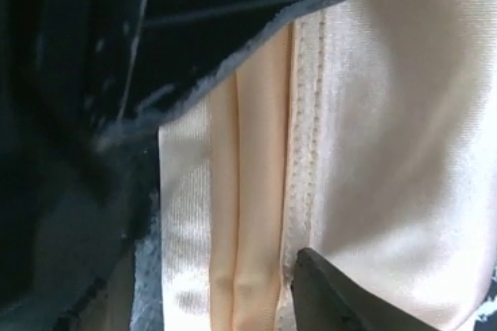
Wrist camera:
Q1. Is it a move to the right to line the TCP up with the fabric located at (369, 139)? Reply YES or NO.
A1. YES

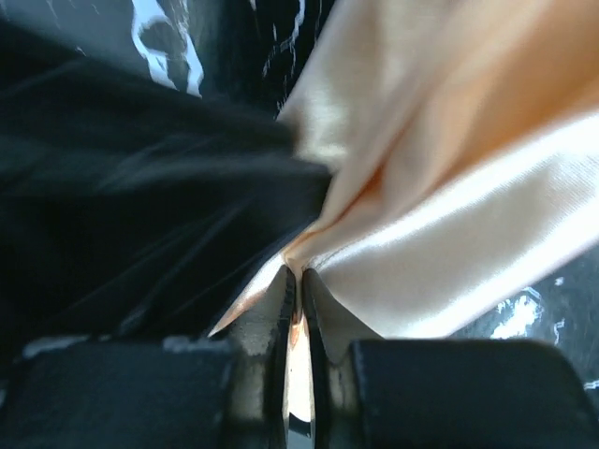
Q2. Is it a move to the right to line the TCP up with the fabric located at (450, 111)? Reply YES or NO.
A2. YES

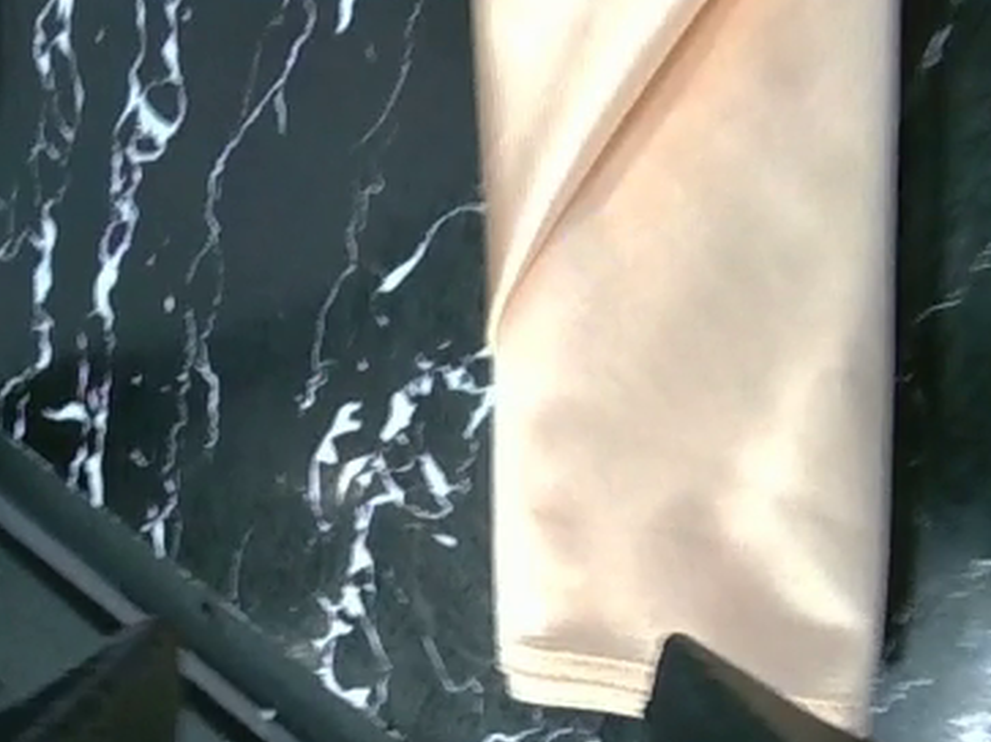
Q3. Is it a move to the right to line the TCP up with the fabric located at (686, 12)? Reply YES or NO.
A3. YES

